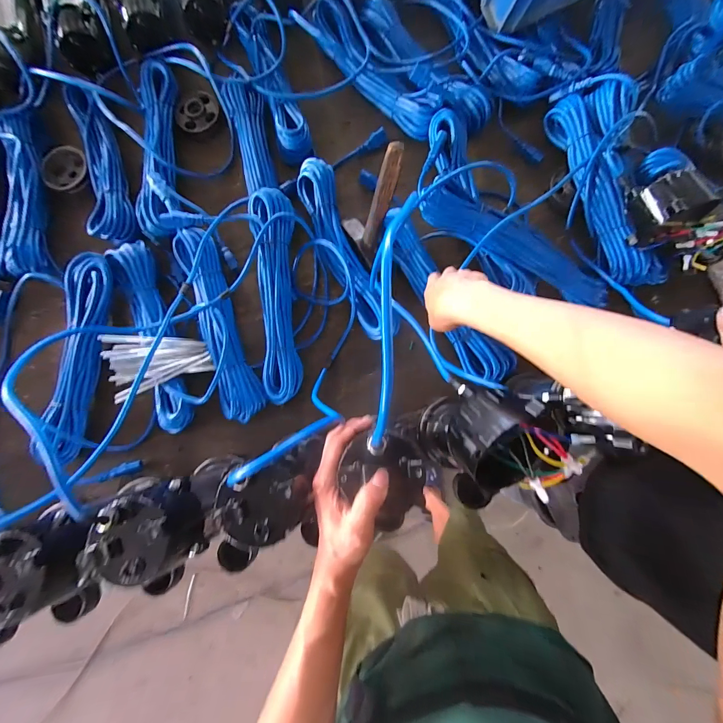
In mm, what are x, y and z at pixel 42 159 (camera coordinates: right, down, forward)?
(-638, -404, 671)

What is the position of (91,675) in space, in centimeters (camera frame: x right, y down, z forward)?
(-102.0, 118.4, 126.8)

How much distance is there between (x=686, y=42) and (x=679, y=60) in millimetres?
35

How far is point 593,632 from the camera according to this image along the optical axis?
1.17 meters

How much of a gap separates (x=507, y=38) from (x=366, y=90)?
0.900 feet

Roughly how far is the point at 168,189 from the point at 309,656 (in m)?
0.73

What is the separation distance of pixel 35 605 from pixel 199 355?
0.35 metres

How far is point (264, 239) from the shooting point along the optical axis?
559 millimetres

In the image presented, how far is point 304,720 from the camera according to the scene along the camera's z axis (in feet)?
0.95

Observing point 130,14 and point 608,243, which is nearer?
point 608,243

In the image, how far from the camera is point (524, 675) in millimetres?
361

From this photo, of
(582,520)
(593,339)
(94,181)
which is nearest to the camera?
(593,339)

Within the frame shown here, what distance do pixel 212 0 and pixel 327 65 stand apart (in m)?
0.24

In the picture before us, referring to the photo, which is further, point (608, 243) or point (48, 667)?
point (48, 667)

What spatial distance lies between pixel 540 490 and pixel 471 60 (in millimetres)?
797

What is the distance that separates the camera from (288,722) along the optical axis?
282 millimetres

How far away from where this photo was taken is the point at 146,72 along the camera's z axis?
2.133 feet

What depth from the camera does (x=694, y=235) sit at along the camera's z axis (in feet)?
1.63

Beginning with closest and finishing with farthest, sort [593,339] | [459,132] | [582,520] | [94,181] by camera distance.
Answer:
[593,339], [582,520], [459,132], [94,181]

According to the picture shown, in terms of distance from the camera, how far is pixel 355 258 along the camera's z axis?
577 millimetres

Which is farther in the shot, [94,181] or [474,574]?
[94,181]

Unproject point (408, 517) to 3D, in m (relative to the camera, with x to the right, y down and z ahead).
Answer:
(0.177, 0.584, 1.254)

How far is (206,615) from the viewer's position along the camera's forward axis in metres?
1.30
